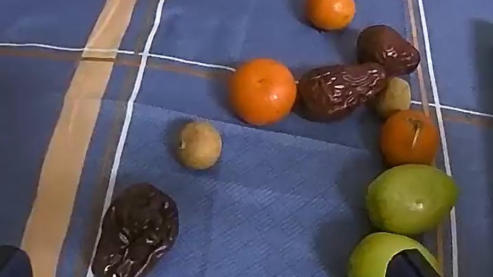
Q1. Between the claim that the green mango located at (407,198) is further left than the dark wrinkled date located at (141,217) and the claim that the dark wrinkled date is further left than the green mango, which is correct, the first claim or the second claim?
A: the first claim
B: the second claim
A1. B

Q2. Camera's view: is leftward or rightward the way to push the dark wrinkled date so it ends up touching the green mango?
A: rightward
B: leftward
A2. A

